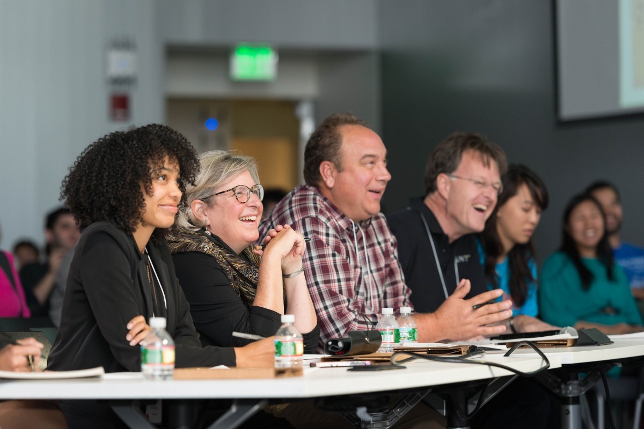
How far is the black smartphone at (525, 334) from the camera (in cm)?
546.9
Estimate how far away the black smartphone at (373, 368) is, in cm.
353.7
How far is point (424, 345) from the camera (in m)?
4.621
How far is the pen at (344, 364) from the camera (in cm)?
384.9
